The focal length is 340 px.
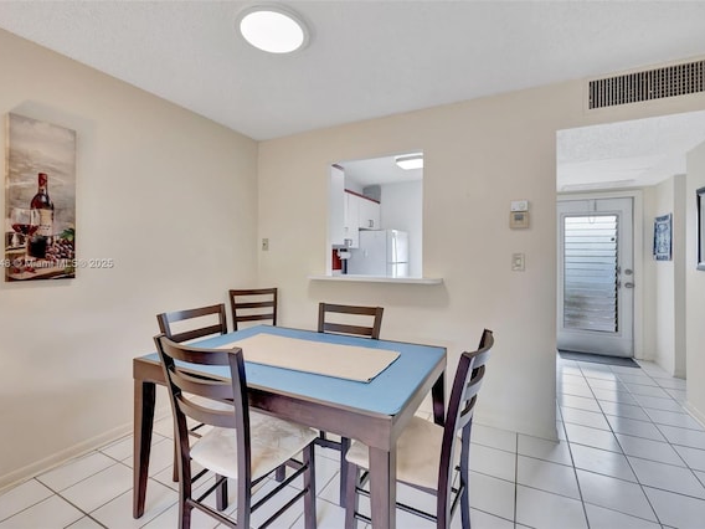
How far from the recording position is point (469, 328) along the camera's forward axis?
2.56 metres

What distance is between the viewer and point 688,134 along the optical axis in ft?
7.59

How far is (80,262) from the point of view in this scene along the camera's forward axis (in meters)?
2.10

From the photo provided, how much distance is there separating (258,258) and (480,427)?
8.15 feet

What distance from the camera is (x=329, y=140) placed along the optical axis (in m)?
3.08

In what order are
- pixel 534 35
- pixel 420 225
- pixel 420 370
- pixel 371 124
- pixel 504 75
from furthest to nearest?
1. pixel 420 225
2. pixel 371 124
3. pixel 504 75
4. pixel 534 35
5. pixel 420 370

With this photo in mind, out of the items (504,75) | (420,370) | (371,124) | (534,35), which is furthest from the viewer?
(371,124)

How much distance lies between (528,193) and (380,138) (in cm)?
124

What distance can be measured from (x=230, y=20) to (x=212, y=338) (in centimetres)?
171

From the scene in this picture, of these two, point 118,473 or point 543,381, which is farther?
point 543,381

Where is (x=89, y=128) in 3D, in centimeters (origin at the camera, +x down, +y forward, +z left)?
(-86, 214, 167)

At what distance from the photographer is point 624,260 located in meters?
4.14

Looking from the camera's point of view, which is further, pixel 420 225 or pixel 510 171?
pixel 420 225

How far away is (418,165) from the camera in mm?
4027

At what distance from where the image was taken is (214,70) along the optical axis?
7.08 feet

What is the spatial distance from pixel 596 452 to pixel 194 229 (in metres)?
3.28

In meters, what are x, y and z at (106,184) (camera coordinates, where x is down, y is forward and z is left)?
(-0.53, 2.23, 1.62)

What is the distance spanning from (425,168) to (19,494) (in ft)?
10.4

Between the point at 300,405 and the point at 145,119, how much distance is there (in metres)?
2.38

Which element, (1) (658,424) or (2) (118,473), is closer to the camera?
(2) (118,473)

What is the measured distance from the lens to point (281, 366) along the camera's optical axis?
148 centimetres

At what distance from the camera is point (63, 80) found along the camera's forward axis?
202 centimetres

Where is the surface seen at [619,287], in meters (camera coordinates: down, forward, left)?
(0.28, 4.16, -3.27)
